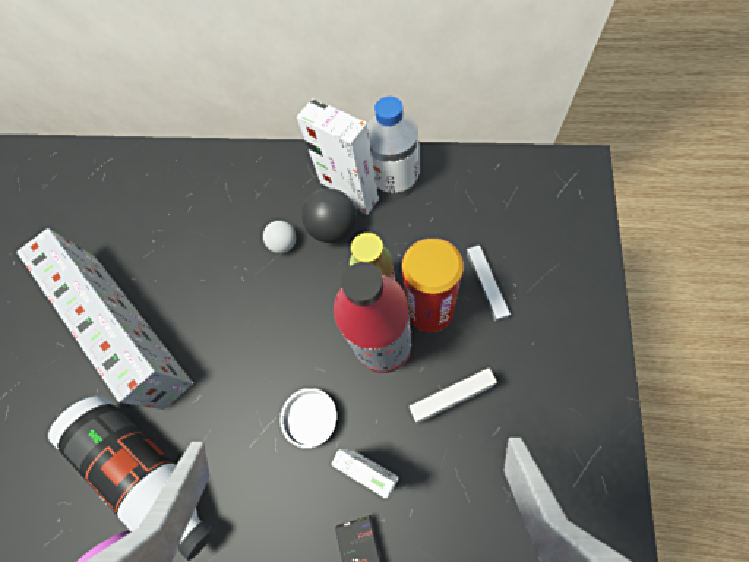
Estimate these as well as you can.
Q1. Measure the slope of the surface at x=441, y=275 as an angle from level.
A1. 1°

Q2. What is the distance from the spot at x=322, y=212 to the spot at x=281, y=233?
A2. 6 cm

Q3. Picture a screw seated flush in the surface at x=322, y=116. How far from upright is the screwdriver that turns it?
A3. 0°

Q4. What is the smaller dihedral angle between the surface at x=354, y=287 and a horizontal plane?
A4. 1°

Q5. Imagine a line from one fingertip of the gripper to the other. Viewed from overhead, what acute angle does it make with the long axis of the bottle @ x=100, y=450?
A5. 37°

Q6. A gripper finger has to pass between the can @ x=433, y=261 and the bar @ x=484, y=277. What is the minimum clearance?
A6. 4 cm

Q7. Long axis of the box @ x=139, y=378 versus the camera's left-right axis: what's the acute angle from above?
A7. 45°

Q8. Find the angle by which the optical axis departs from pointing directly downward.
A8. 23°

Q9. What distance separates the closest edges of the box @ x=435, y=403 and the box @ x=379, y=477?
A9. 5 cm

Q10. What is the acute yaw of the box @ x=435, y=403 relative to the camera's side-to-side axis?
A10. 24°

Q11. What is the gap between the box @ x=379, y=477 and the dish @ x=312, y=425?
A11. 3 cm

